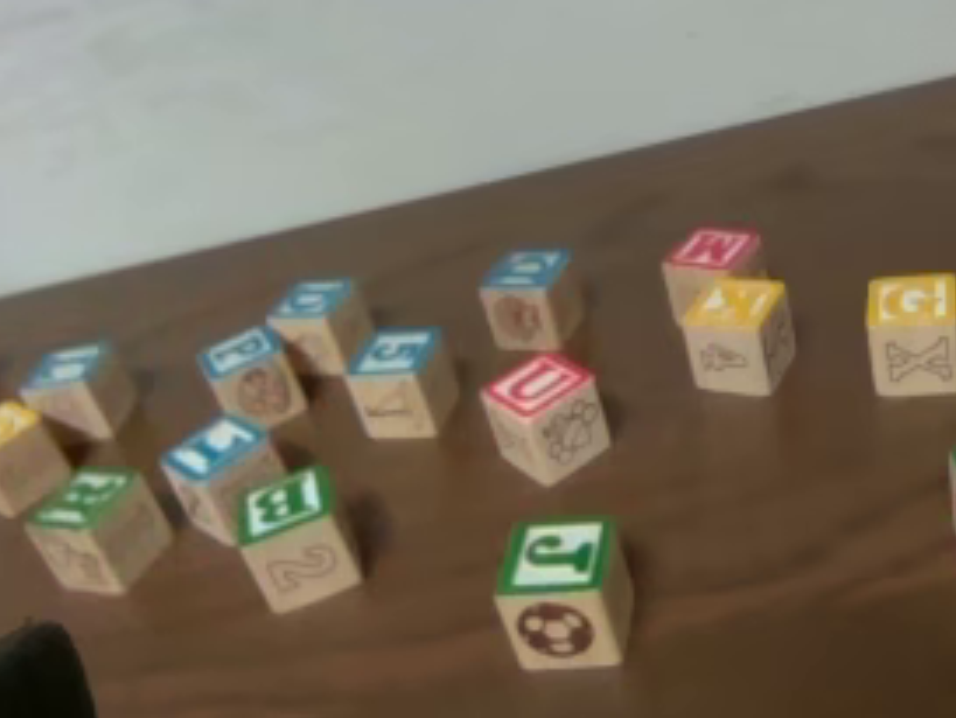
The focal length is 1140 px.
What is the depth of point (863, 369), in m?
0.415
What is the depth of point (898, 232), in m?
0.493
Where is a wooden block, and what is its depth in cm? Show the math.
Pixel: (544, 404)
Edges: (522, 364), (574, 467)
Span in the image = √((574 - 522)² + (467 - 364)²) = 115 px
True span ≈ 4.0 cm
Depth = focal length · true span / span in the image = 1140 · 4.0 / 115 = 39.7 cm
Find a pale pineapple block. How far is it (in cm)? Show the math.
Pixel: (404, 369)
Edges: (348, 383), (456, 383)
Span in the image = 456 - 348 = 108 px
True span ≈ 4.0 cm
Depth = focal length · true span / span in the image = 1140 · 4.0 / 108 = 42.2 cm
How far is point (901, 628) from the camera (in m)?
0.311
